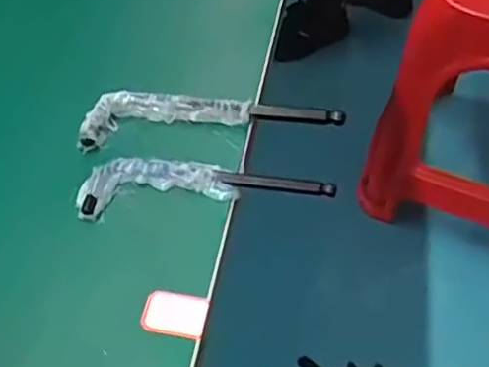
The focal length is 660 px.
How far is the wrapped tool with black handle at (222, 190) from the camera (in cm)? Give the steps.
Endpoints: (77, 210), (336, 185)
True size ≈ 16.7 cm
Size in the image = √((336 - 77)² + (210 - 185)²) = 260 px
Depth = focal length × true size / size in the image = 660 × 16.7 / 260 = 42.4 cm
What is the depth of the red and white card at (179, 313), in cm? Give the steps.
Endpoints: (143, 308), (205, 321)
True size ≈ 3.5 cm
Size in the image = √((205 - 143)² + (321 - 308)²) = 63 px
Depth = focal length × true size / size in the image = 660 × 3.5 / 63 = 36.7 cm
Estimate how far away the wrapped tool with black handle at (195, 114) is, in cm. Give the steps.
Endpoints: (76, 141), (344, 113)
True size ≈ 18.9 cm
Size in the image = √((344 - 76)² + (141 - 113)²) = 269 px
Depth = focal length × true size / size in the image = 660 × 18.9 / 269 = 46.4 cm
